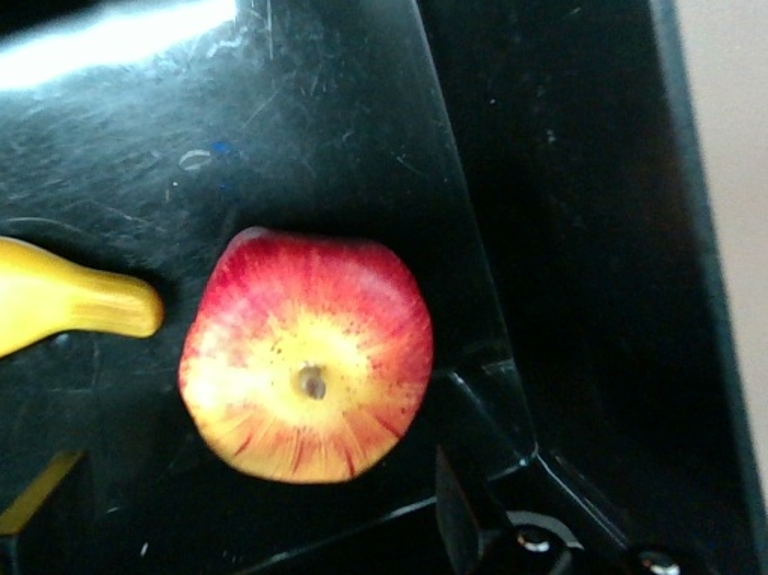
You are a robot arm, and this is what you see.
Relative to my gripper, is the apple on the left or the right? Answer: right
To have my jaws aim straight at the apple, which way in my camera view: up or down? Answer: up
